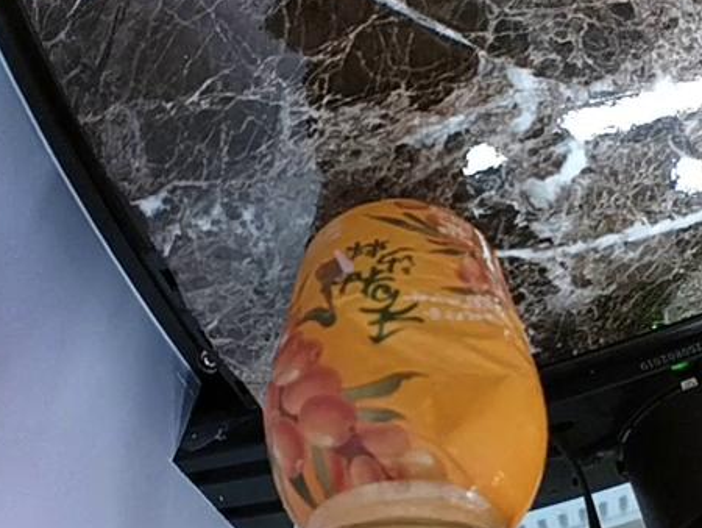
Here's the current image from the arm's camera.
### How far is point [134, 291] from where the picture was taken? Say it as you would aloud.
twenty-three centimetres

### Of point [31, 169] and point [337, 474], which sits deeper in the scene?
point [31, 169]

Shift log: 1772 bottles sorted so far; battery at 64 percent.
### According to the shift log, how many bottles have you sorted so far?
1772 bottles

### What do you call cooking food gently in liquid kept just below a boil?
Simmering

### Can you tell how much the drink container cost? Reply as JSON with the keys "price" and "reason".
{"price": null, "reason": "I can't tell what it cost from the photo."}

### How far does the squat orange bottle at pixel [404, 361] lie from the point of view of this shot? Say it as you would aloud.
ten centimetres

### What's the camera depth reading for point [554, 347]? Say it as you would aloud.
eighteen centimetres

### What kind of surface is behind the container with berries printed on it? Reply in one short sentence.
The container is in front of a dark brown marble-patterned surface with white veins.

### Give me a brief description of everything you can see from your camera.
An orange container decorated with reddish berries, green leaves and dark Chinese-style writing is close to the camera. Behind it is a glossy brown marble-patterned surface with white veins and bright reflections. There are black parts along the edges and a plain pale bluish area on the left.

